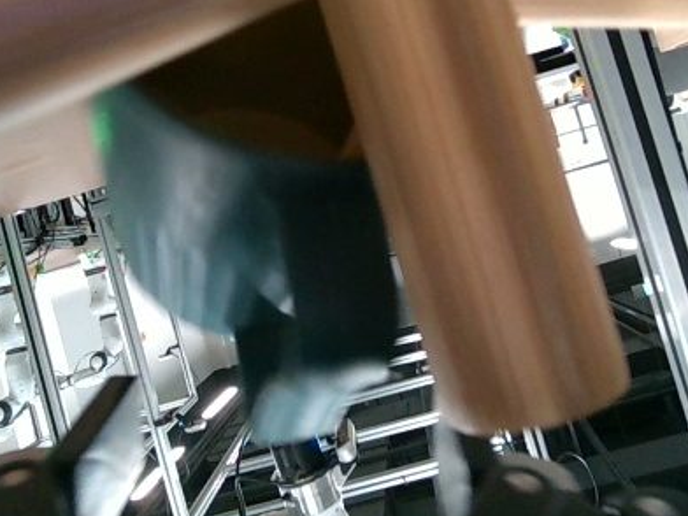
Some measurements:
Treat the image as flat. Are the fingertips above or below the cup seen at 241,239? Below.
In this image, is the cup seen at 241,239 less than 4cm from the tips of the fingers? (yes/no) No.
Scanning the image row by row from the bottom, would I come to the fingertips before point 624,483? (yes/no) No.
